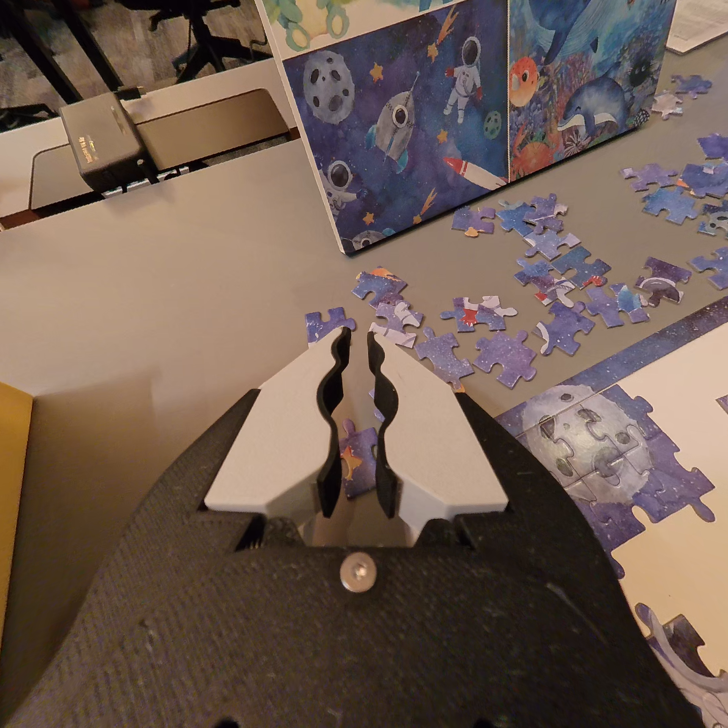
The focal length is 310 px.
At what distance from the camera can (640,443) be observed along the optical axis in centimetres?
16.5

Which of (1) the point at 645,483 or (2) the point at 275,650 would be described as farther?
(1) the point at 645,483

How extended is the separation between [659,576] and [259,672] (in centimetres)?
18.9

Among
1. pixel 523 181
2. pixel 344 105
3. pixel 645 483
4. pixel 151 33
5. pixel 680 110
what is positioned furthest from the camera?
pixel 151 33

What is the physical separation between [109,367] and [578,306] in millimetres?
319

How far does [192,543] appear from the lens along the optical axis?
0.189ft

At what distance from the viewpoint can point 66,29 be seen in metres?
2.18

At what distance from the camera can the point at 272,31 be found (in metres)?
0.16

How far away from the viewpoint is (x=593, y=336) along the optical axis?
7.63 inches

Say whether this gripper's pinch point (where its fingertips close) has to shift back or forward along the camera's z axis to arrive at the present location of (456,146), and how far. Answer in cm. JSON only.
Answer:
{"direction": "forward", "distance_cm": 6.9}

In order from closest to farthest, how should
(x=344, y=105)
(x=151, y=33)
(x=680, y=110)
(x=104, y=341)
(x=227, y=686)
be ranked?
(x=227, y=686)
(x=344, y=105)
(x=104, y=341)
(x=680, y=110)
(x=151, y=33)

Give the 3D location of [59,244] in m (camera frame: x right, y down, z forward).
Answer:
(-0.261, -0.102, 0.262)

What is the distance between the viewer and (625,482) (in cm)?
15.7

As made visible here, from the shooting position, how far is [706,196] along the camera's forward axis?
0.24m

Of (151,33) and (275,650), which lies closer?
(275,650)

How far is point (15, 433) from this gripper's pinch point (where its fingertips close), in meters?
0.21

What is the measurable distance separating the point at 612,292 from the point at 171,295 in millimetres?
315

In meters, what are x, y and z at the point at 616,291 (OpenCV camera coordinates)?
(0.170, -0.049, 0.206)

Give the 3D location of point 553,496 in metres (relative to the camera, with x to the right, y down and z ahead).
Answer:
(0.041, 0.029, 0.066)

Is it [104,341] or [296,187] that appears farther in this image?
[296,187]

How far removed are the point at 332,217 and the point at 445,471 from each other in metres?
0.20

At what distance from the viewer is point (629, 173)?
0.825 ft

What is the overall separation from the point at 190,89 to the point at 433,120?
1.091ft

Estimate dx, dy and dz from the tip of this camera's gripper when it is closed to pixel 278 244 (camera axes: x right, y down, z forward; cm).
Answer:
(-6.9, -8.2, 9.4)

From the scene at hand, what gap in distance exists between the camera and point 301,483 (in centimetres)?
6.8

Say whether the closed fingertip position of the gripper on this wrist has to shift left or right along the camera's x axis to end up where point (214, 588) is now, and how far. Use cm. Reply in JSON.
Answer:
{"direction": "left", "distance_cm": 2.4}

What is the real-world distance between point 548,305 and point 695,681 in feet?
0.62
